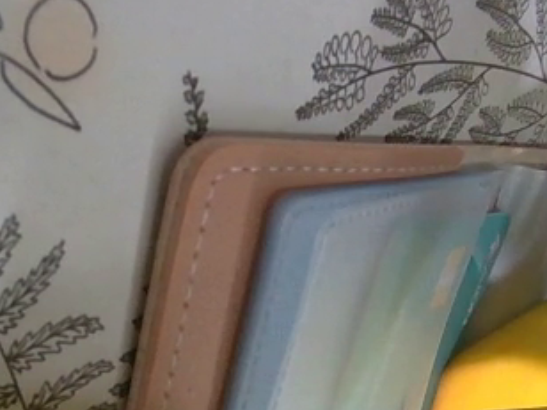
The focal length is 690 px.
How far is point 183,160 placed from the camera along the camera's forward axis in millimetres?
72

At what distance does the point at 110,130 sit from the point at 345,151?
35 mm

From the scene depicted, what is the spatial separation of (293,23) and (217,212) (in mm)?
23

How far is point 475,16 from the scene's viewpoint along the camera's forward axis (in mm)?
113

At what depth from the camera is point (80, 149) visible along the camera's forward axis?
0.063 m

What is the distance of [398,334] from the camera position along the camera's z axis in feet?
0.372

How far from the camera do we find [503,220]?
133mm

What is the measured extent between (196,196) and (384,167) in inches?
1.43

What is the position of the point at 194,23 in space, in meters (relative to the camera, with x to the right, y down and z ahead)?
(-0.008, -0.018, 0.069)

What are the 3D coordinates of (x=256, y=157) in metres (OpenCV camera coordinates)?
(-0.002, -0.005, 0.076)

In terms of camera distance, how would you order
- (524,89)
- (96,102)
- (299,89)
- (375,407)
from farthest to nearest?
(524,89) → (375,407) → (299,89) → (96,102)

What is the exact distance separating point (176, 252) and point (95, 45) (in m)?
0.023

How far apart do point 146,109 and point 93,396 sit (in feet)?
0.106

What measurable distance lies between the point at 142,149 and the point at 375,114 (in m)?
0.042

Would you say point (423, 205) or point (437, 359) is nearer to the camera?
point (423, 205)

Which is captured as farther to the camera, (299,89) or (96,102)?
(299,89)

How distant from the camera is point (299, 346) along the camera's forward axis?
0.091 metres

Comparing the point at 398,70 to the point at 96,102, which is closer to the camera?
the point at 96,102

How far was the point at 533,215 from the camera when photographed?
0.476 feet

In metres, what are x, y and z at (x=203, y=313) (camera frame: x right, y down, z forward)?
(-0.008, 0.012, 0.078)

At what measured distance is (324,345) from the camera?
0.313 feet

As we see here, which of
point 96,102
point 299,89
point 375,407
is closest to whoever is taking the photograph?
point 96,102

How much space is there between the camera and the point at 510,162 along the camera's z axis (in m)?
0.130
